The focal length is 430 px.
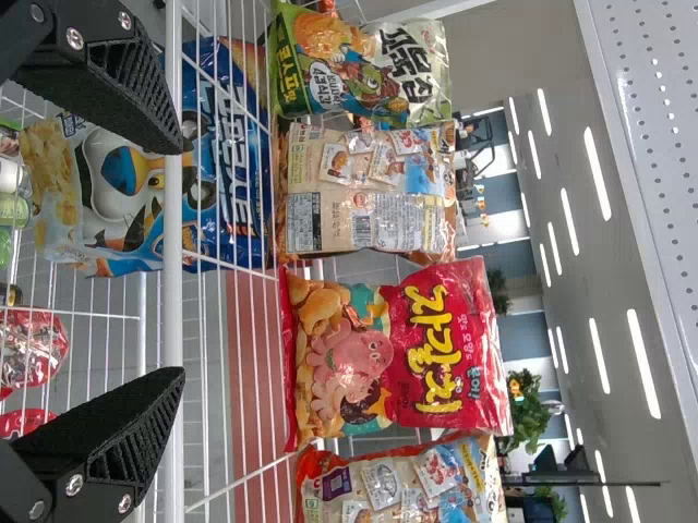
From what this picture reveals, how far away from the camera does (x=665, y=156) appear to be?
0.421 m

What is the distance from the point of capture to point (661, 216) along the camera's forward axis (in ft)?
1.350

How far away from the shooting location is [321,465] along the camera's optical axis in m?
0.402

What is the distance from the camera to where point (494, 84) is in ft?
6.926

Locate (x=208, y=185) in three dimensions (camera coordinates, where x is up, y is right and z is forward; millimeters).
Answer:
(80, -158, 467)

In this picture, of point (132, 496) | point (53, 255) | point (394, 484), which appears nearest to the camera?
point (132, 496)

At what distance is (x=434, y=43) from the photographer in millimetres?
525

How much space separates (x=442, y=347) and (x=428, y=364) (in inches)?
0.84

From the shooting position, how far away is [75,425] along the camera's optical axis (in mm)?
102

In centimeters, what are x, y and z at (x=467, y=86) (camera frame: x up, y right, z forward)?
(85.9, 56.2, 212.3)

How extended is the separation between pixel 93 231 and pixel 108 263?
4.6 centimetres

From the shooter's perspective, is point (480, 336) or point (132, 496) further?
point (480, 336)

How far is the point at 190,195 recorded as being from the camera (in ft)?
1.522

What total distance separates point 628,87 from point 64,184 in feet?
2.001

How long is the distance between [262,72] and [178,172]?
265 mm

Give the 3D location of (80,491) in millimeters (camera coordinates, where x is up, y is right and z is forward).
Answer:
(-48, -56, 88)

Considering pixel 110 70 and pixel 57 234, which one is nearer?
pixel 110 70

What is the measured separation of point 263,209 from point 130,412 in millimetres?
402

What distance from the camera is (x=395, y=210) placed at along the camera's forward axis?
1.450 ft

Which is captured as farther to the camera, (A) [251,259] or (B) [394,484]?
(A) [251,259]

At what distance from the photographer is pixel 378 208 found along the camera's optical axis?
1.439 feet

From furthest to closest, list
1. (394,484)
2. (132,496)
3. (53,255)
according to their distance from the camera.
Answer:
(53,255) → (394,484) → (132,496)

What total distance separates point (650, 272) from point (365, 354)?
0.917 feet
